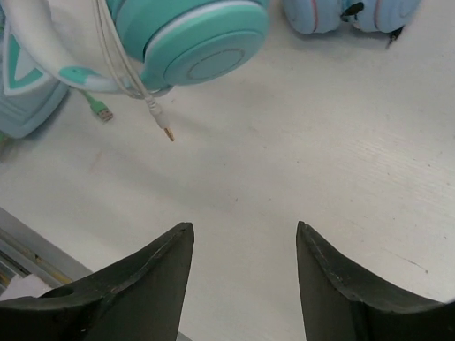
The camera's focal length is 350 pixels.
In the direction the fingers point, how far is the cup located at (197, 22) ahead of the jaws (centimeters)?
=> 7.3 centimeters.
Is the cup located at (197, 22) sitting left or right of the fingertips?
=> Left.
